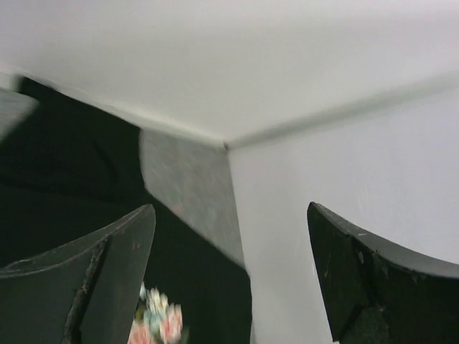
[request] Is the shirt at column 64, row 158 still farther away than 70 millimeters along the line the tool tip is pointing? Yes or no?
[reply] yes
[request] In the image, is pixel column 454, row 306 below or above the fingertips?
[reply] below
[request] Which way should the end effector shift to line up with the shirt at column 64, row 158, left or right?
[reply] left
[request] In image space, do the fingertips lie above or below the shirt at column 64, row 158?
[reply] below
